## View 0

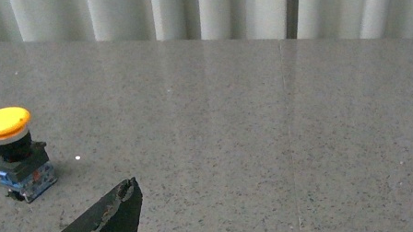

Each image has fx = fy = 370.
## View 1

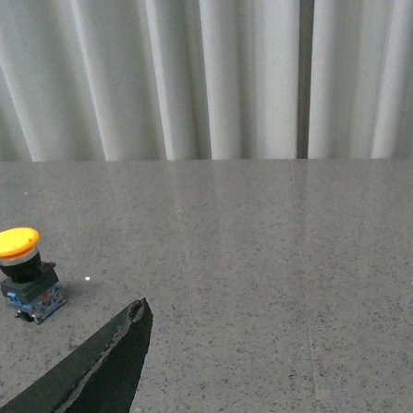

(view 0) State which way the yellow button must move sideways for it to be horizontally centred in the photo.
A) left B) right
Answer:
B)
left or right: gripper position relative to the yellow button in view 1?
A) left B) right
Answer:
B)
